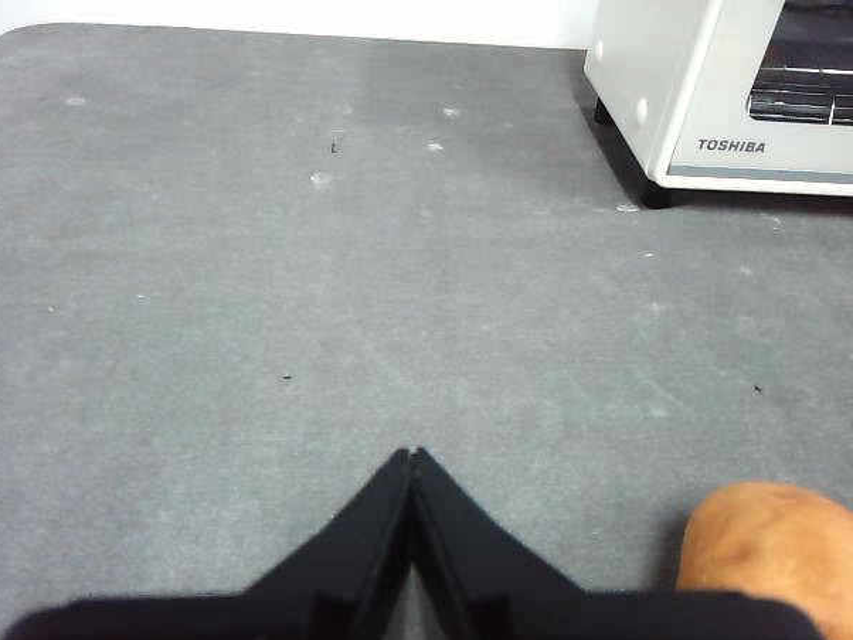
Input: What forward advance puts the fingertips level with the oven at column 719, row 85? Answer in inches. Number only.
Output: 11.2
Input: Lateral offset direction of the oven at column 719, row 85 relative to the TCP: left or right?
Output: right
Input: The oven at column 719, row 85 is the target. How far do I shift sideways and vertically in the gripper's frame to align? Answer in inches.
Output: 6.8 to the right, 3.1 up
